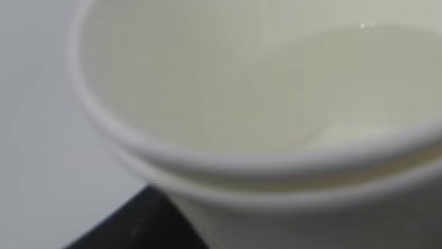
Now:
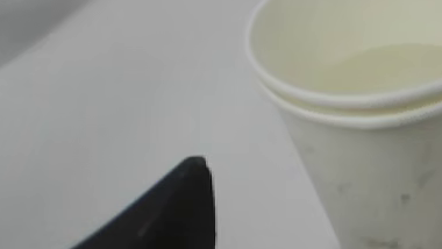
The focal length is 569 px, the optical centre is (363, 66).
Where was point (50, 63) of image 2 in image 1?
out of view
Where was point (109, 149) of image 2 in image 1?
out of view
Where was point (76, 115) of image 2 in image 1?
out of view
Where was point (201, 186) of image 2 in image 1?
on the gripper
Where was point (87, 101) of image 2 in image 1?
out of view
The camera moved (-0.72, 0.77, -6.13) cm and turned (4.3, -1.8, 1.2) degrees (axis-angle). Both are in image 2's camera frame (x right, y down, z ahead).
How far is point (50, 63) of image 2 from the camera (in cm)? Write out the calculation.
Match in image 1: out of view, so can't triangulate
Depth by eye ≈ 33.4 cm
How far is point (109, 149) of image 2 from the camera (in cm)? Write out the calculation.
Match in image 1: out of view, so can't triangulate
Depth by eye ≈ 26.1 cm
